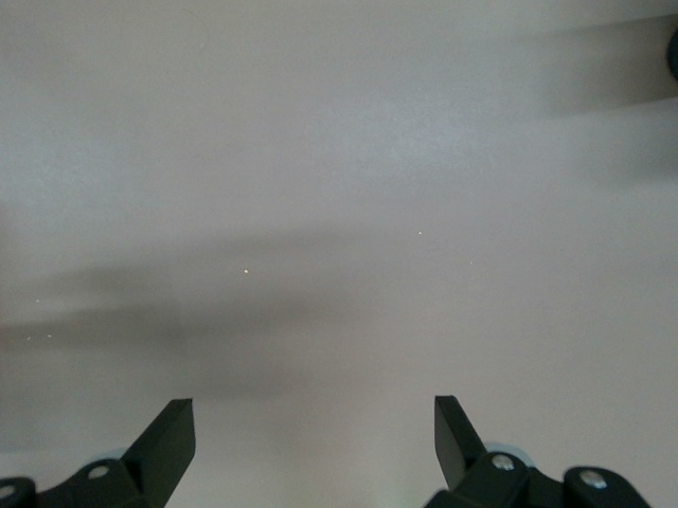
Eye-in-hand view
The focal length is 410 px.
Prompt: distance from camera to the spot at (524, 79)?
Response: Close to 51.6 centimetres.

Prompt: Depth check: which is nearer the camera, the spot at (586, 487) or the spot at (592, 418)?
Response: The spot at (586, 487) is closer.

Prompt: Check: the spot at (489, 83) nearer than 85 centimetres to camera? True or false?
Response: True

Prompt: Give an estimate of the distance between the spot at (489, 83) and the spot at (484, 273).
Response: Roughly 24.9 centimetres in a straight line.

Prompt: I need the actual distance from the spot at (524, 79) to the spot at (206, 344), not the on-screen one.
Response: About 56.4 centimetres apart.

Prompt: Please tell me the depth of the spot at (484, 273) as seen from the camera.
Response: The spot at (484, 273) sits about 56.4 centimetres away.

